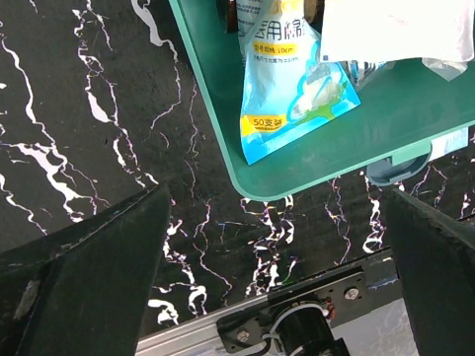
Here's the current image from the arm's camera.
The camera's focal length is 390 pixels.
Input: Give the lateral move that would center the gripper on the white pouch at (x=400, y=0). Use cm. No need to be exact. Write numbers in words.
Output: Right seven centimetres.
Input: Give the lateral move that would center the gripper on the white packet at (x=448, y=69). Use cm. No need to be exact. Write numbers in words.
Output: Right eleven centimetres.
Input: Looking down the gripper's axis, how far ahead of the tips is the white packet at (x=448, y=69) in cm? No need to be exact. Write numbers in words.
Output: Twelve centimetres.
